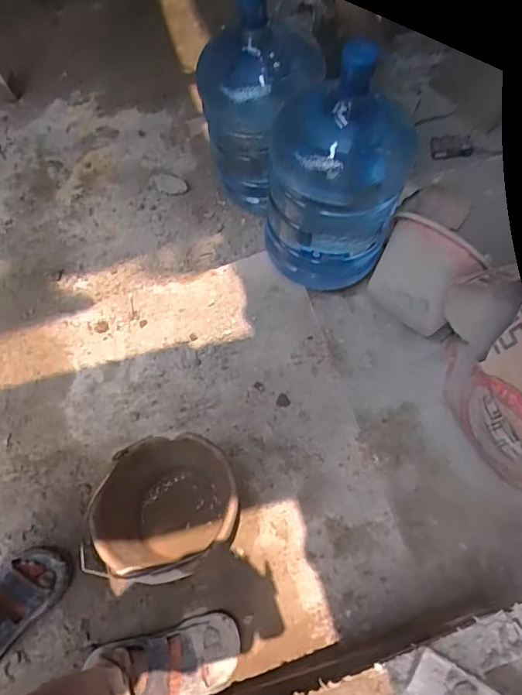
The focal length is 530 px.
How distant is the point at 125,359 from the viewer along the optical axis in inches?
47.15

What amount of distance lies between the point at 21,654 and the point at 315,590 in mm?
546

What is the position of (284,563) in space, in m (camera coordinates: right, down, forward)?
(0.045, 0.408, 0.996)

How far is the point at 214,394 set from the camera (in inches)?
45.10

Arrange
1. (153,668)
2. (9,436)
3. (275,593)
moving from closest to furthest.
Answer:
(153,668) → (275,593) → (9,436)

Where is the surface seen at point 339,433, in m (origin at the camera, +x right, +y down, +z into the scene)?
(0.163, 0.177, 1.092)

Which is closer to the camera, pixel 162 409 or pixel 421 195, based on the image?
pixel 162 409

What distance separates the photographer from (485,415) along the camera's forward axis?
882 millimetres

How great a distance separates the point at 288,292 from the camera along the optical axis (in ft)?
3.938

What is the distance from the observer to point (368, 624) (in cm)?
93.0

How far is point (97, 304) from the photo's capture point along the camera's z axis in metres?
1.269

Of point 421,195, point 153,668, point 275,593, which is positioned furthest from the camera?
point 421,195

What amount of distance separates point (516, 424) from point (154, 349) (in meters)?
0.755

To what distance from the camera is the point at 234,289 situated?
4.104 feet

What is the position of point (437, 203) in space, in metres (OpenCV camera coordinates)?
(0.442, -0.361, 1.317)

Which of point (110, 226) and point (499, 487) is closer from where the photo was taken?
point (499, 487)

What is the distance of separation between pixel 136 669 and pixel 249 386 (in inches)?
21.90

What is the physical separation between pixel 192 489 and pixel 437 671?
1.880 feet

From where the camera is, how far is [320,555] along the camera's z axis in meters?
0.995

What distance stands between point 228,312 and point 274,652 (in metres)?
0.697

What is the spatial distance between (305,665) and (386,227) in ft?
2.705

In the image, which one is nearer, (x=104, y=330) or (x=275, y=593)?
(x=275, y=593)

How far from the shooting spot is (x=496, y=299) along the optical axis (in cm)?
92.7
